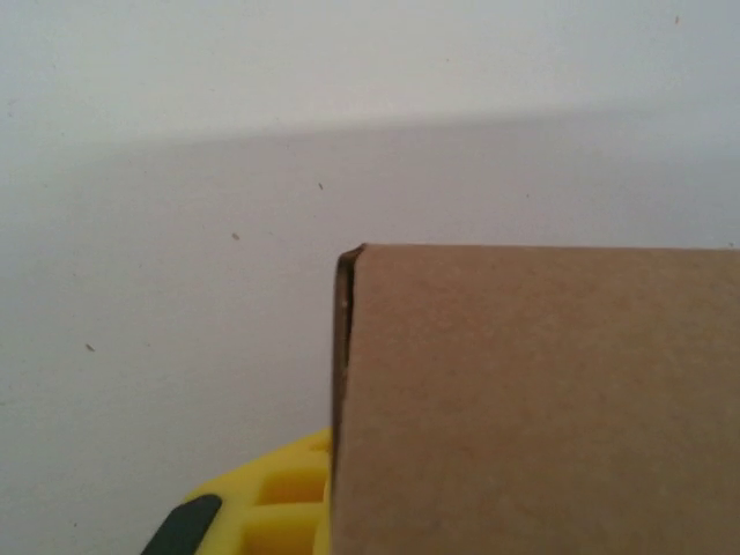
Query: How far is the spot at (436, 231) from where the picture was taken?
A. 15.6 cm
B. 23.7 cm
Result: A
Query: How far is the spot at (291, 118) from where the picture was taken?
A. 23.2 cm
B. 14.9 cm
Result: B
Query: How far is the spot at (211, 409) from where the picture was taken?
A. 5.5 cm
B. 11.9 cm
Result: B
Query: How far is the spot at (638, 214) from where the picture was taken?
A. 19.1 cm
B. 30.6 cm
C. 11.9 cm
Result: A
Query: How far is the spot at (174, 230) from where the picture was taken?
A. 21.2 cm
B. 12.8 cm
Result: B
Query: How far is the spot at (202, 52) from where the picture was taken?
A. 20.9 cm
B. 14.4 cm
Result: B
